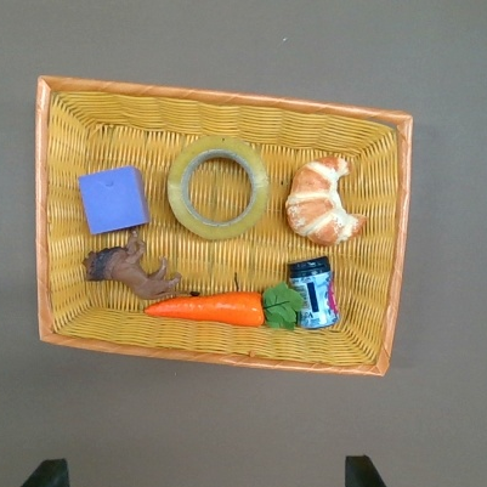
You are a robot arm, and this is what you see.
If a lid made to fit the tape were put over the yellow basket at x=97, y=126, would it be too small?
Yes
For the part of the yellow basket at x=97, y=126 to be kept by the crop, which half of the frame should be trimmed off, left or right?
Right
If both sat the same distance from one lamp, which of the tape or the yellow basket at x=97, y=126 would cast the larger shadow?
The yellow basket
